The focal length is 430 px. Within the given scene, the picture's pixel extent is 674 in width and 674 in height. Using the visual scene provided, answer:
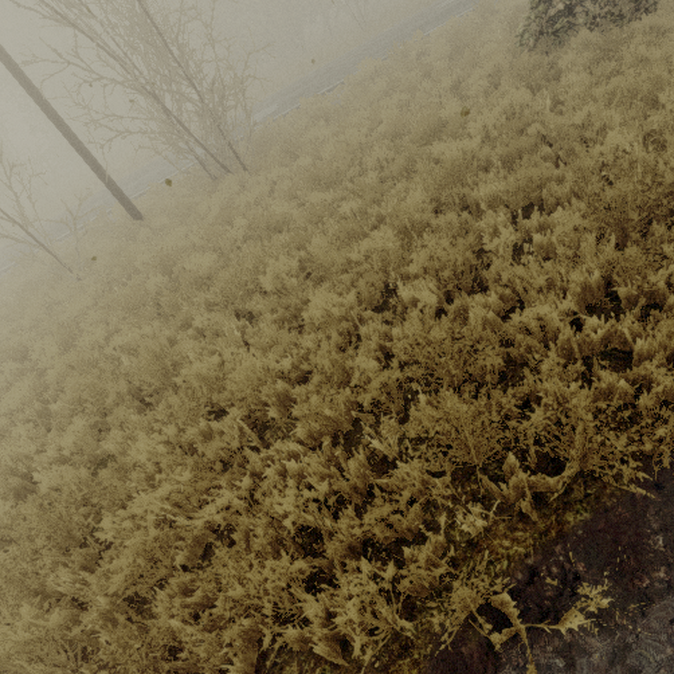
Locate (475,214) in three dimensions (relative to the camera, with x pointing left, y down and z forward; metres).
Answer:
(-2.00, -1.75, 6.02)

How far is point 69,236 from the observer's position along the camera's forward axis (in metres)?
18.8

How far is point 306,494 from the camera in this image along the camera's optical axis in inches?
135

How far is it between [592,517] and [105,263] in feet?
40.2

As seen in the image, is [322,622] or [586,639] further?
[322,622]

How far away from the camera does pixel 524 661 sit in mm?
2433

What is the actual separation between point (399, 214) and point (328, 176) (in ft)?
11.9

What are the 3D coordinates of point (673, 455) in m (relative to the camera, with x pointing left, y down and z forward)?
(-2.32, 0.82, 2.78)

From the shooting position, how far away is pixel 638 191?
4035mm

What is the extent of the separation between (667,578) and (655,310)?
2042mm

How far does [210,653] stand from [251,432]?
79.3 inches

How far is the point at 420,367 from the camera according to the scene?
4.13 metres

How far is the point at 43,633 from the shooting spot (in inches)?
141

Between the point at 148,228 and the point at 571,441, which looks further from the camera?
the point at 148,228

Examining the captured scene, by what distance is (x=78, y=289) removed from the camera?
11197mm

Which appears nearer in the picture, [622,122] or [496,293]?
[496,293]

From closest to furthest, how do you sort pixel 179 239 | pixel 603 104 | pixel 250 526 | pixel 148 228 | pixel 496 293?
1. pixel 250 526
2. pixel 496 293
3. pixel 603 104
4. pixel 179 239
5. pixel 148 228

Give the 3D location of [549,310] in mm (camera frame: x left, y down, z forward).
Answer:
(-1859, -228, 3605)

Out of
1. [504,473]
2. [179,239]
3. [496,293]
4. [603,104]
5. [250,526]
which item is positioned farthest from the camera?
[179,239]

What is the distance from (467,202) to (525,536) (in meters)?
4.74

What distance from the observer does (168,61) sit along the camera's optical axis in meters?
11.7
